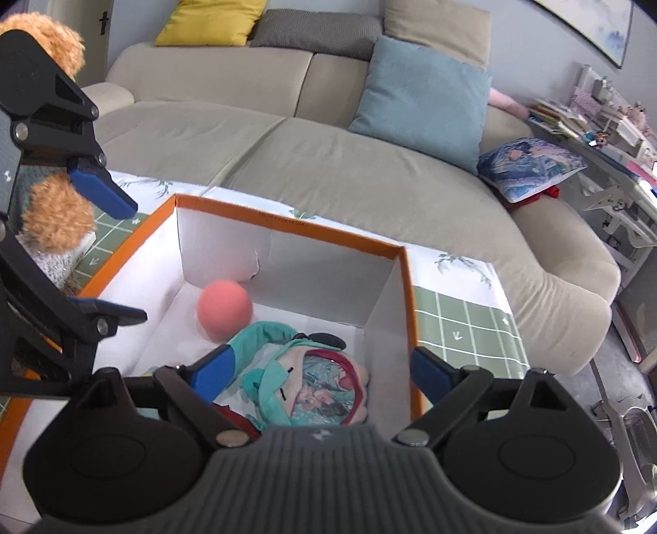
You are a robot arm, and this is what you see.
How much farther from the viewer is the spot at pixel (465,276) than the spot at pixel (539,385)?
Options: 384 mm | 80 mm | 135 mm | 228 mm
Answer: 384 mm
Which one is deeper in the image, the spot at pixel (289,169) or the spot at pixel (122,312)?
Options: the spot at pixel (122,312) | the spot at pixel (289,169)
Answer: the spot at pixel (289,169)
Tell me the distance from the viewpoint to the spot at pixel (312,185).
Options: 561 mm | 328 mm | 192 mm
Answer: 561 mm
How far off is the spot at pixel (289,169) from the spot at pixel (539,385)?
Options: 395 mm | 588 mm
Answer: 588 mm
What's the as-the-crow-flies distance from the spot at pixel (391,142) to the spot at pixel (312,185)?
Options: 167 mm | 438 mm | 709 mm | 271 mm
Answer: 438 mm
